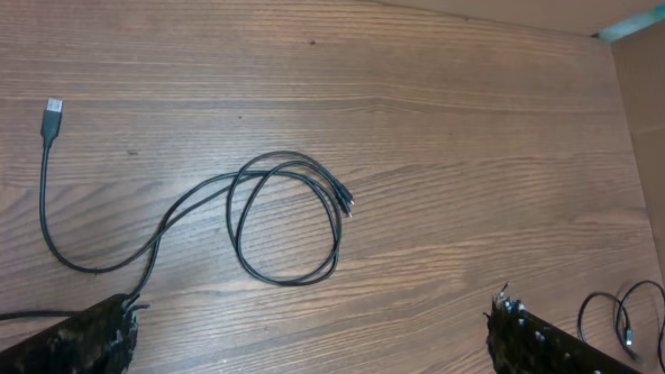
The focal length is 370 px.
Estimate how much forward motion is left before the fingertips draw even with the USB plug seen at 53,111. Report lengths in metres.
Roughly 0.288 metres
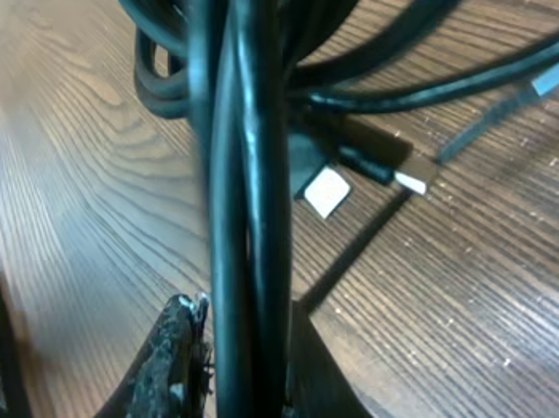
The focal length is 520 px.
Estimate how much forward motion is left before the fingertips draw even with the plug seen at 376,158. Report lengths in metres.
Roughly 0.137 metres
